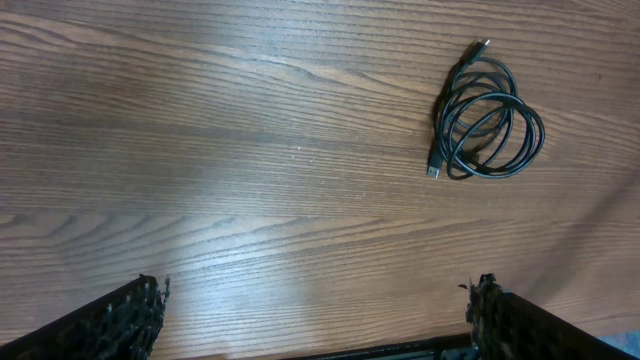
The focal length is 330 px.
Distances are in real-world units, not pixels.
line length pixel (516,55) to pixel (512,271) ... 0.327 m
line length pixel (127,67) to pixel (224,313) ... 0.275 m
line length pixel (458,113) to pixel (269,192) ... 0.214 m
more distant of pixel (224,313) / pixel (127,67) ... Pixel (224,313)
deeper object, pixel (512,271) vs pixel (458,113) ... Pixel (512,271)
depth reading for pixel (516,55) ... 0.380 m
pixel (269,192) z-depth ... 0.343 m
